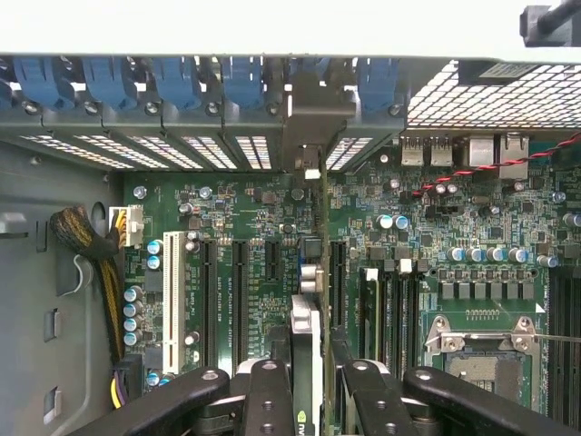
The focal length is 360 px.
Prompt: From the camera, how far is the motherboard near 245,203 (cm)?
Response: I'd estimate 22.6 cm.

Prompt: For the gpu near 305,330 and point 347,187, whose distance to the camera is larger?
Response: The more distant is point 347,187.

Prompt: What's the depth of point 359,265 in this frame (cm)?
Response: I'd estimate 22.7 cm.

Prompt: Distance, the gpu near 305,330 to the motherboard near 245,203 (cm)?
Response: Roughly 10.8 cm in a straight line.

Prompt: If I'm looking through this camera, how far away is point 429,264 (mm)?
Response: 227 mm.

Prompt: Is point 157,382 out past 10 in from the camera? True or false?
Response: false

